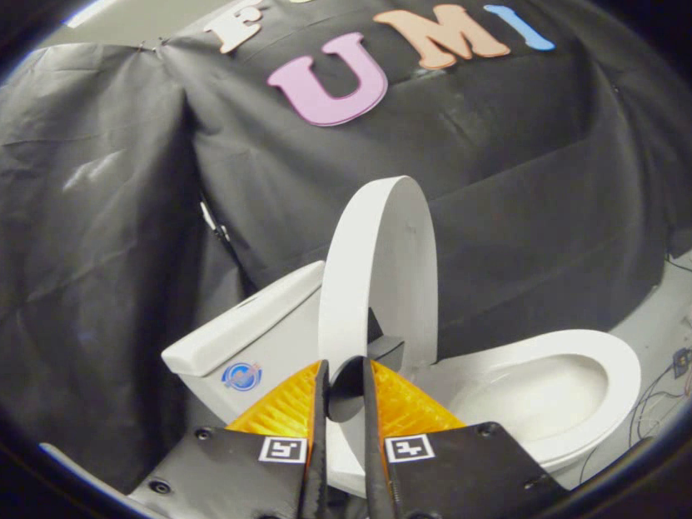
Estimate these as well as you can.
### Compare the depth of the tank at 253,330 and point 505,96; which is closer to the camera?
The tank at 253,330.

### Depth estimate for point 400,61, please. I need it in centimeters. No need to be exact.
51 cm.

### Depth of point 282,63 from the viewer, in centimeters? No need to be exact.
57 cm.

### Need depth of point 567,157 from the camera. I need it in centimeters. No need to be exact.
50 cm.

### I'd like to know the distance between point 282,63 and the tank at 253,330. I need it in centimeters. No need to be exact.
79 cm.

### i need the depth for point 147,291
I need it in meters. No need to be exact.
0.46 m.

